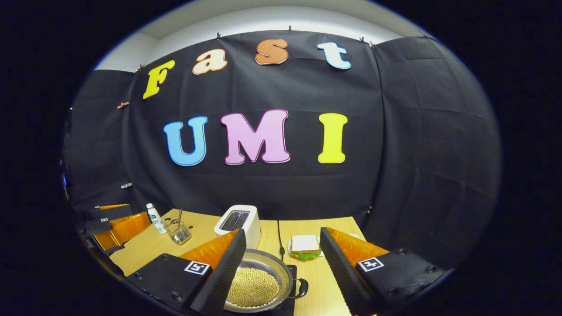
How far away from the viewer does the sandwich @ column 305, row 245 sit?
0.429 m
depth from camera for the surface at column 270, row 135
0.808 m
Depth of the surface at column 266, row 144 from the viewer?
0.813 m
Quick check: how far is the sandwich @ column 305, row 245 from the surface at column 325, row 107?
0.780 m
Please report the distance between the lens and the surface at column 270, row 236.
0.546 m
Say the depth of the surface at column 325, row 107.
0.787 m
